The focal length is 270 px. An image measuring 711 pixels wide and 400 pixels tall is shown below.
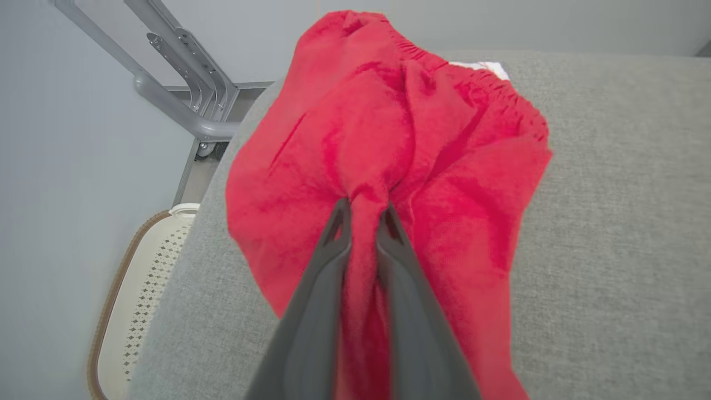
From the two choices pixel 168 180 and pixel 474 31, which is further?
pixel 168 180

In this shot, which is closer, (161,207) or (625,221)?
(625,221)

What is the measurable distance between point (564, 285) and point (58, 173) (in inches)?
20.58

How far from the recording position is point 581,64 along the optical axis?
0.486 ft

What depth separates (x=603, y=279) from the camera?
0.335 feet

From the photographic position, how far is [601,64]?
0.478 ft

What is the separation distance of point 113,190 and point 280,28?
14.94 inches

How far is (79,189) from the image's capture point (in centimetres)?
35.2

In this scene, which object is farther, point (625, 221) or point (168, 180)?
point (168, 180)

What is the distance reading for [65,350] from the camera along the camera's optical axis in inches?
12.46

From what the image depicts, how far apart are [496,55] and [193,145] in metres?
0.588

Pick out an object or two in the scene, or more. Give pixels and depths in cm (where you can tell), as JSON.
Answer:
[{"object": "garment", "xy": [389, 123]}, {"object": "grey fabric table", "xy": [611, 222], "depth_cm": 10.9}, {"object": "white perforated basket", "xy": [150, 261], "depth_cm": 40.9}]

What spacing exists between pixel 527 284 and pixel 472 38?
1.496 ft

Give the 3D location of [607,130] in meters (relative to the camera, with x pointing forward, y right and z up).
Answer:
(0.126, 0.121, 0.029)

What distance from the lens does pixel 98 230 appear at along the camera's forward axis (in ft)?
1.219

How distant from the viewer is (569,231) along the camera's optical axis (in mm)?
112

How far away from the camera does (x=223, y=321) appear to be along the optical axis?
135 millimetres

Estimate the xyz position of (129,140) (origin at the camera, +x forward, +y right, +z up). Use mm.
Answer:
(425, -368, 83)
